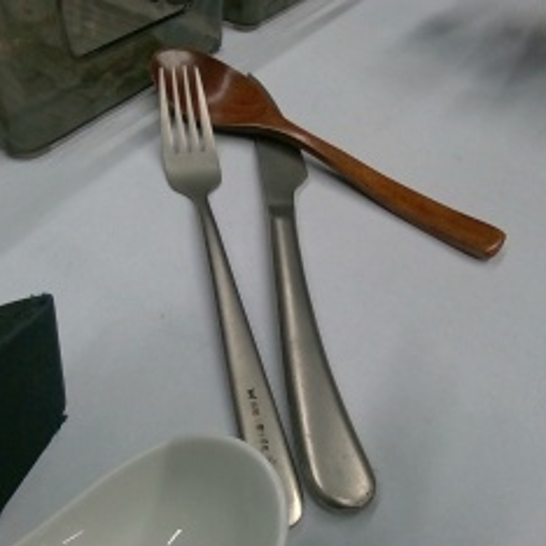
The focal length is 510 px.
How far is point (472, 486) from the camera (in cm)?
14.1
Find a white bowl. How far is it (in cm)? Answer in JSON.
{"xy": [187, 505], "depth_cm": 12.1}
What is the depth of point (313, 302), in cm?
17.9
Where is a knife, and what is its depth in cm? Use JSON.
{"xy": [339, 477], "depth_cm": 13.4}
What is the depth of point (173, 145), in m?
0.223
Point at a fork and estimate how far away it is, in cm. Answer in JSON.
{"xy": [190, 159], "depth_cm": 22.0}
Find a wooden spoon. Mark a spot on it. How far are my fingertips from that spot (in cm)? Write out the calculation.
Where the fingertips would meet: pixel (304, 313), depth: about 11.4 cm
Wooden spoon: pixel (246, 113), depth: about 23.6 cm
Forward = object depth - fingertip depth = 23.6 - 11.4 = 12.2 cm
Right of the fingertips: about -1.7 cm
Down from the fingertips: about -8.5 cm
Total distance = sqrt(forward^2 + right^2 + down^2) = sqrt(12.2^2 + (-1.7)^2 + (-8.5)^2) = 15.0 cm
